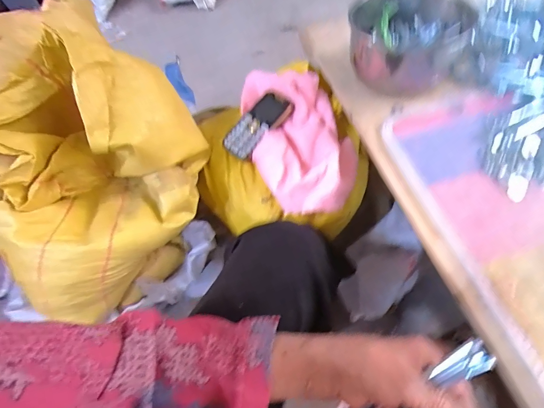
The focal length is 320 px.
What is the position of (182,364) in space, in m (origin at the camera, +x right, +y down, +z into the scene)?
(-0.084, 0.152, 0.315)

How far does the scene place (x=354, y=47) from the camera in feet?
1.517

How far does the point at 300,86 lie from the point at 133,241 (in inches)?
13.41

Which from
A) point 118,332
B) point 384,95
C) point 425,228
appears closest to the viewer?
point 118,332

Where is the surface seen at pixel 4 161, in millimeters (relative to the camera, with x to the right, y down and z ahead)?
(-332, -53, 428)

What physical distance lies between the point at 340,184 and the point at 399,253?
8.39 inches

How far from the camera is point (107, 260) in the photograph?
45.3cm

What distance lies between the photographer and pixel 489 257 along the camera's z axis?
1.055 feet

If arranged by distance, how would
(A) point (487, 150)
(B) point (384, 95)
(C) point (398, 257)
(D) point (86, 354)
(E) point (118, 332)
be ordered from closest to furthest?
(D) point (86, 354)
(E) point (118, 332)
(A) point (487, 150)
(B) point (384, 95)
(C) point (398, 257)

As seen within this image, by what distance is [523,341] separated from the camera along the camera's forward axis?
0.279 m

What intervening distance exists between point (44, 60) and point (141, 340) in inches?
14.17

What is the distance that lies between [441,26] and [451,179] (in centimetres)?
24.9

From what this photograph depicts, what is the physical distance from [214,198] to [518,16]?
1.977ft

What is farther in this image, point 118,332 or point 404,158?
point 404,158

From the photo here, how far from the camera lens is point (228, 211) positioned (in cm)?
51.4

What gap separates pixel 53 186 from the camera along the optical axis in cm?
46.7

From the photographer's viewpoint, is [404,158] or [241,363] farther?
[404,158]

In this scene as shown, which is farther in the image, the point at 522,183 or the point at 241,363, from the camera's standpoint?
the point at 522,183

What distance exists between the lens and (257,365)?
0.984 ft

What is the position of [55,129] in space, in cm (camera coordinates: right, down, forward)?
(-29.6, -10.3, 46.8)

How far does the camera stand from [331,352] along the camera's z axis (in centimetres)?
28.3

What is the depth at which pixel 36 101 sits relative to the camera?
433 millimetres

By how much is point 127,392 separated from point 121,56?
0.372 m
